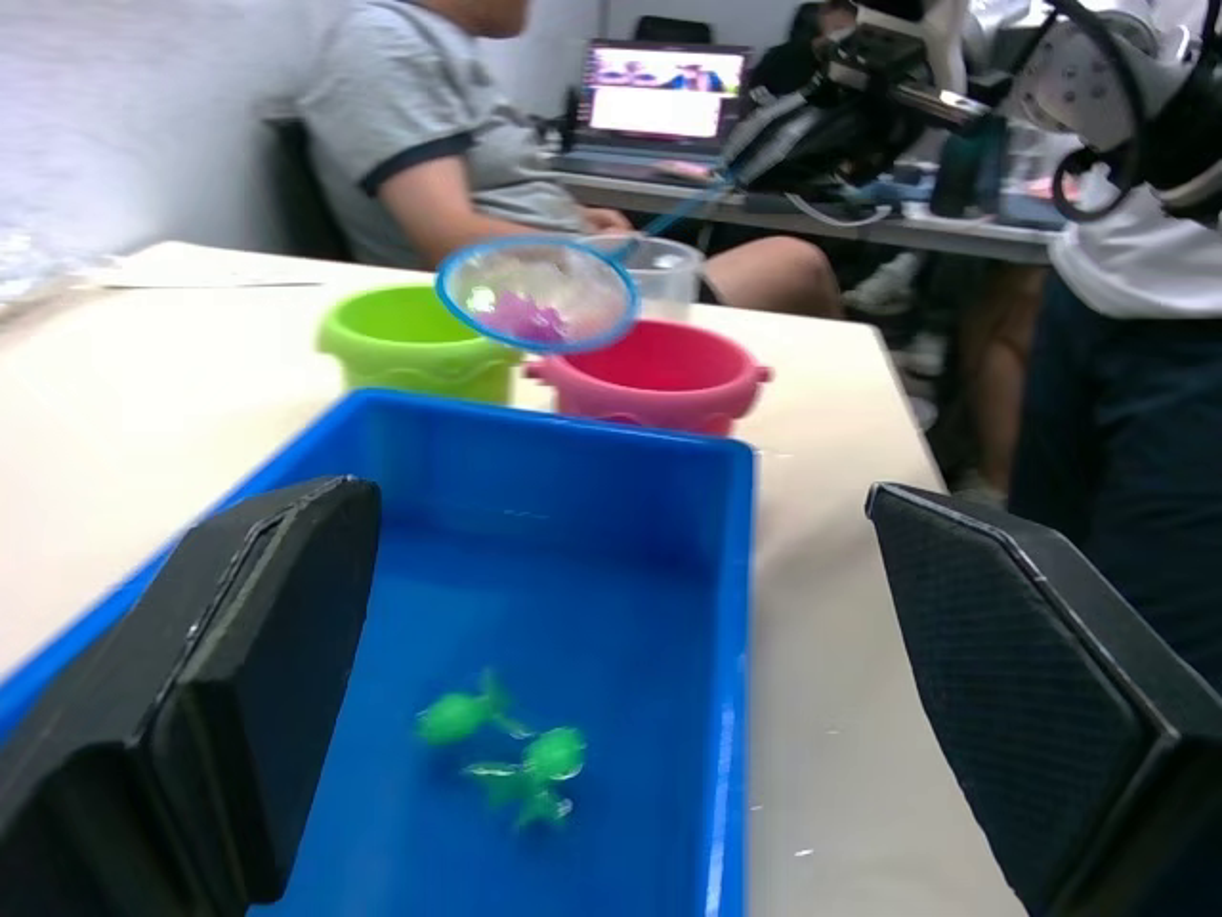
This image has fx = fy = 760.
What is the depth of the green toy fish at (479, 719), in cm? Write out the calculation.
Physical size: about 3.0 cm
Endpoints: (439, 744), (508, 703)
Size in the image = sqrt((508 - 439)^2 + (744 - 703)^2) = 80 px
Depth = focal length * physical size / size in the image = 760 * 3.0 / 80 = 28.5 cm
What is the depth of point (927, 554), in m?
0.085
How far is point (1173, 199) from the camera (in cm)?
36.8
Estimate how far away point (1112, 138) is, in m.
0.364
